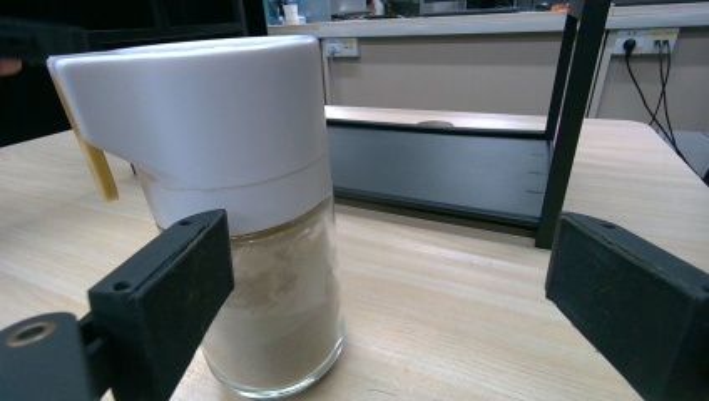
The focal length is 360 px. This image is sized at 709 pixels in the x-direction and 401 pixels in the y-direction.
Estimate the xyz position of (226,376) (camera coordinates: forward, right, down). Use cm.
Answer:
(17.0, -6.0, 8.3)

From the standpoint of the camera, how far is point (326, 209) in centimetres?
15.1

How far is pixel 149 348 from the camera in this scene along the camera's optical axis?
0.200 ft

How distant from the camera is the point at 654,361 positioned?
0.067m

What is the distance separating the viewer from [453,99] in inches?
62.44

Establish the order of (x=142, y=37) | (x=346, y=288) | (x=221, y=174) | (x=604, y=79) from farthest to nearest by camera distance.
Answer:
(x=604, y=79), (x=142, y=37), (x=346, y=288), (x=221, y=174)

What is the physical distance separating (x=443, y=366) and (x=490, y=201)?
0.182 metres

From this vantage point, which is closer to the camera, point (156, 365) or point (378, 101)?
point (156, 365)

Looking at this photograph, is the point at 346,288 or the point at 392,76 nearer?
the point at 346,288

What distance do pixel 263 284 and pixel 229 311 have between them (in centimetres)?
1.9

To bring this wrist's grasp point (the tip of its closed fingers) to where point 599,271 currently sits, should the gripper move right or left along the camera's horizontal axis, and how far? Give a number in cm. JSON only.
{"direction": "right", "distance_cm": 4.5}

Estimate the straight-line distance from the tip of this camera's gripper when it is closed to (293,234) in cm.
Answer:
4.1

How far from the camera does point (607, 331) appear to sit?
0.257 ft

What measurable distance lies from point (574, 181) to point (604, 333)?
354 millimetres

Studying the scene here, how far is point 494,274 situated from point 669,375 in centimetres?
19.5

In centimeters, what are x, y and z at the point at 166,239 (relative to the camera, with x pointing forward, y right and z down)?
(7.6, -4.0, 0.8)

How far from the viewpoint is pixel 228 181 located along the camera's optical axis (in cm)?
11.6

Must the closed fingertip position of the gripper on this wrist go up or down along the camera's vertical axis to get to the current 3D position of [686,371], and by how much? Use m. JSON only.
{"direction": "down", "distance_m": 0.023}

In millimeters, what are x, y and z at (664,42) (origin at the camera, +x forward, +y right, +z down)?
(1205, 1034, -527)

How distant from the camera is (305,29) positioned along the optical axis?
1.669 metres

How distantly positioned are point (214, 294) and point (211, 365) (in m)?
0.110

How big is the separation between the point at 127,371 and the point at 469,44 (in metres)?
1.618

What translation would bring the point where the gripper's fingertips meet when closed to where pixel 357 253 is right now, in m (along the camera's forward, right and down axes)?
(0.172, -0.007, 0.035)

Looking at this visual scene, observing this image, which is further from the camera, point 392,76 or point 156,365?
point 392,76

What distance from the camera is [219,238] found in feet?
0.292

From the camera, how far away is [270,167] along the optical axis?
12.0 cm

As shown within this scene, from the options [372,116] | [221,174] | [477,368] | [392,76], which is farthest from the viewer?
[392,76]
